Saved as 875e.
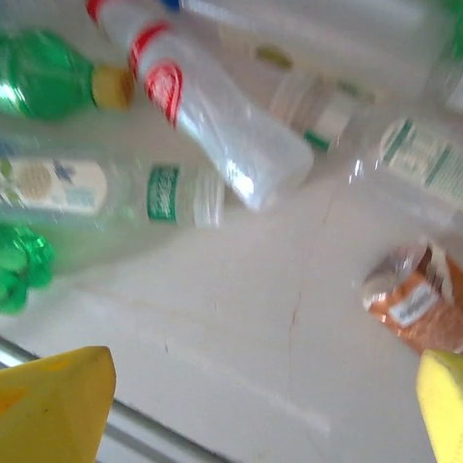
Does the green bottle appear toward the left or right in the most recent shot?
left

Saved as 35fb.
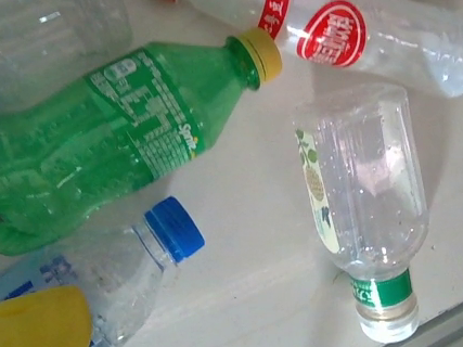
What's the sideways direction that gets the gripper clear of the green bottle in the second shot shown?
right

